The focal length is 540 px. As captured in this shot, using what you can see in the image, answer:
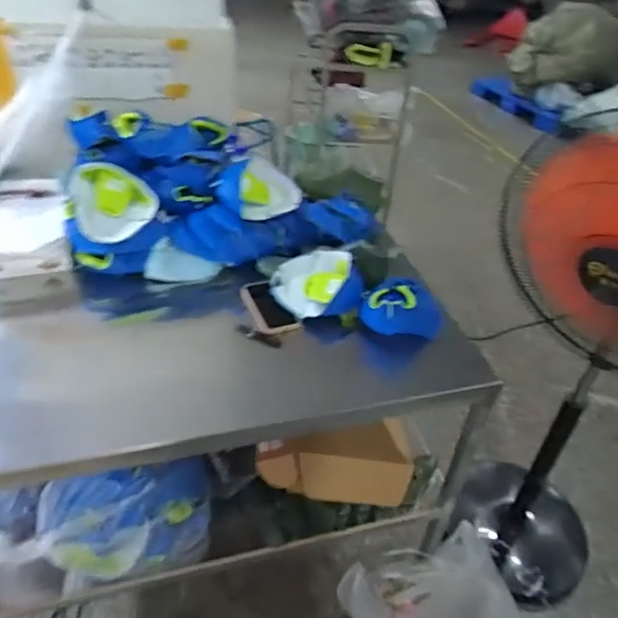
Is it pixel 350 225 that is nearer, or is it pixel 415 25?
pixel 350 225

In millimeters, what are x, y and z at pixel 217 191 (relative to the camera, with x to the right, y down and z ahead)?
(-209, -272, 1235)

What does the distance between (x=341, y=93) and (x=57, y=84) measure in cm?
99.8

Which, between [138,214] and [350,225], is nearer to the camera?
[138,214]

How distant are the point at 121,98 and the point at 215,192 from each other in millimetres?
355

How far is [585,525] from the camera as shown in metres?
1.53

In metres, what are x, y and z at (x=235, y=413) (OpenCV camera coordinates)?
(-0.191, 0.271, 1.436)

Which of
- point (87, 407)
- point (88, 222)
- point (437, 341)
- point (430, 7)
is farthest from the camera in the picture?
point (430, 7)

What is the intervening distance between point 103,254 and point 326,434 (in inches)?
25.22

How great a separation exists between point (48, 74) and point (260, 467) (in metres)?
0.97

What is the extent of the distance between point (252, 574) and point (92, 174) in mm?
1044

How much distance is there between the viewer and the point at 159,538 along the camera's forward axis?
1.05 m

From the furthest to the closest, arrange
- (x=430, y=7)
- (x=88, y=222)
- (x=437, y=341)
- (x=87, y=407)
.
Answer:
(x=430, y=7) → (x=87, y=407) → (x=437, y=341) → (x=88, y=222)

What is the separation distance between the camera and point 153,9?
4.377ft

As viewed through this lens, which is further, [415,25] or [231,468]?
[415,25]

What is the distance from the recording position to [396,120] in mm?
2061

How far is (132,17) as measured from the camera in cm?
135.8

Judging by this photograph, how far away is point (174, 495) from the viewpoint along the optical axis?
3.561 ft

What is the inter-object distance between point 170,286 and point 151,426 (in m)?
0.48

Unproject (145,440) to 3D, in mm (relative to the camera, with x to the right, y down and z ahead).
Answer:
(-452, 362, 1527)

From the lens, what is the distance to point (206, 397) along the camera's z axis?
149.1 centimetres

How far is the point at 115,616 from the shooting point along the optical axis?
1351mm

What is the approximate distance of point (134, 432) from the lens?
1535mm
